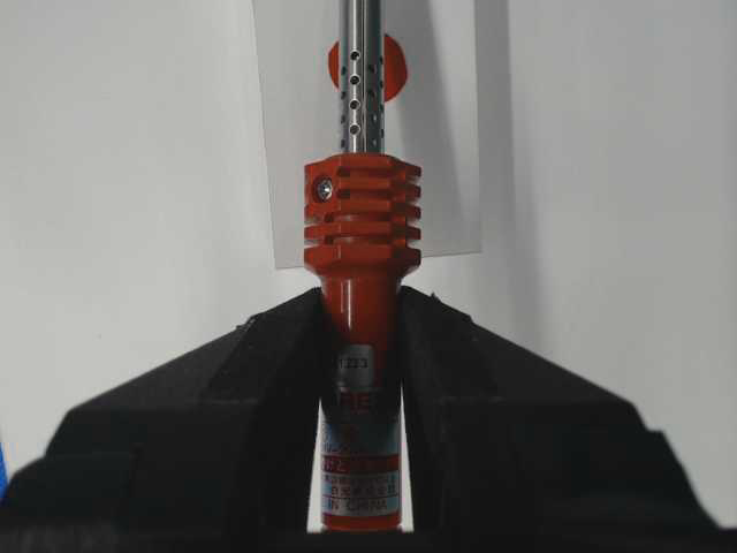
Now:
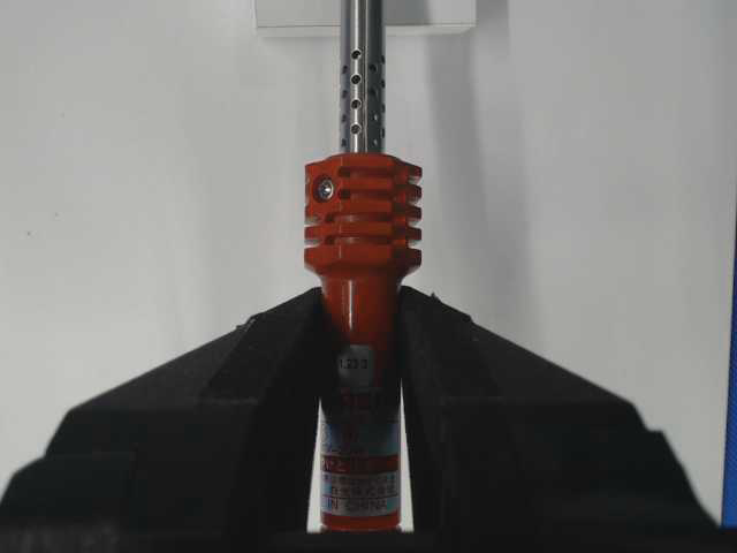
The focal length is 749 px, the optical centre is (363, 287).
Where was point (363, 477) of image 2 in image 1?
moved
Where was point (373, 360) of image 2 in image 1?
moved
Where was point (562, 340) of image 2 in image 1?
hidden
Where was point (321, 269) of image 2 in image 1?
on the gripper
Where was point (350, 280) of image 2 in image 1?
moved
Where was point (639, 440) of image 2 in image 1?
on the gripper
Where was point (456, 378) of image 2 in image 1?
on the gripper
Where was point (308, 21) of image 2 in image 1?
hidden
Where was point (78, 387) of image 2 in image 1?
out of view
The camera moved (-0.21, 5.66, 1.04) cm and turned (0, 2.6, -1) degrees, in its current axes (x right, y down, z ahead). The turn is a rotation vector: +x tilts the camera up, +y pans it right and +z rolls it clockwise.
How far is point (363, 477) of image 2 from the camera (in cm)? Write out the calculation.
Same point in image 1: it moved, so can't triangulate
Depth ≈ 14.2 cm
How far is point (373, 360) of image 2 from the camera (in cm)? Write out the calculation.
Same point in image 1: it moved, so can't triangulate
Depth ≈ 14.5 cm
